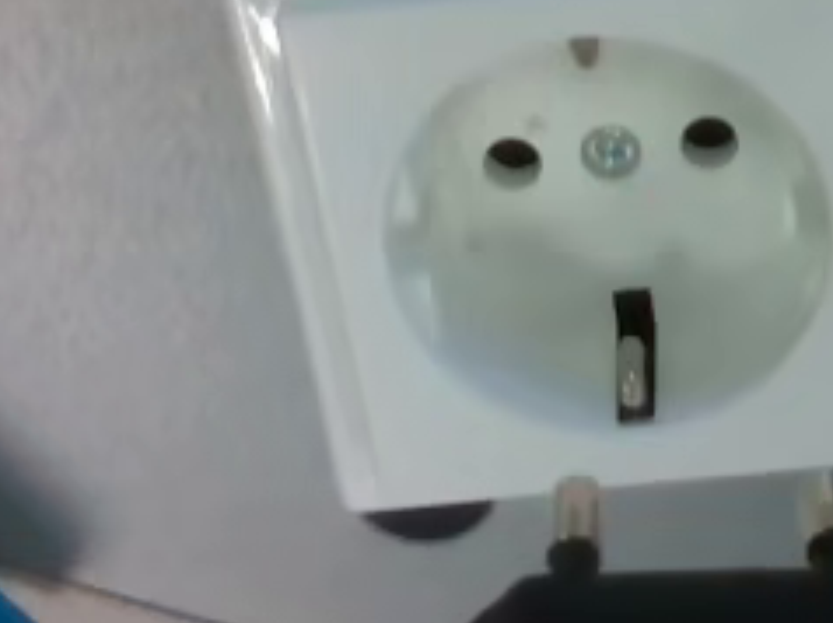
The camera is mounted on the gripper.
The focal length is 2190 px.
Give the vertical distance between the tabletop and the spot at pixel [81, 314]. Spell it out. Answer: Zero millimetres.
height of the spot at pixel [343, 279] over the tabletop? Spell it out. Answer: Forty-six millimetres.
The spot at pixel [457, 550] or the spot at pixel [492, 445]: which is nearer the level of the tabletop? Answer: The spot at pixel [457, 550].
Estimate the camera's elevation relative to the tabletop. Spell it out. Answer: Two hundred nine millimetres.
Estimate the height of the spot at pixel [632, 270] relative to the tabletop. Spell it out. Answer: Thirty-two millimetres.
